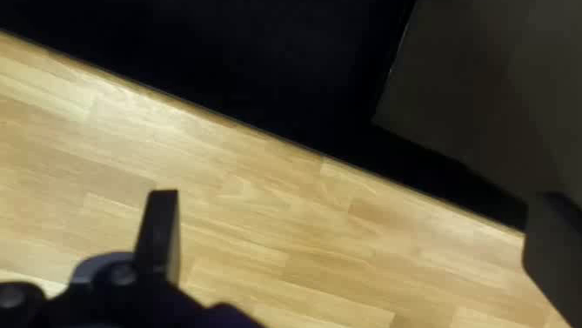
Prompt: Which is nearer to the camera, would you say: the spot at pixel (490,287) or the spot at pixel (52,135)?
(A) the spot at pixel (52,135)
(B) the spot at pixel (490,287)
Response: A

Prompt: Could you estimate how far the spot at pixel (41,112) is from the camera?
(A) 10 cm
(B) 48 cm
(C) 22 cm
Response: B

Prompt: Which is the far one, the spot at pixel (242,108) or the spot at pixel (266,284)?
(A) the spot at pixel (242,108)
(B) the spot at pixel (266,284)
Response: A

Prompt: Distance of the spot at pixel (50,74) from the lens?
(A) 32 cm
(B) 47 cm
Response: B

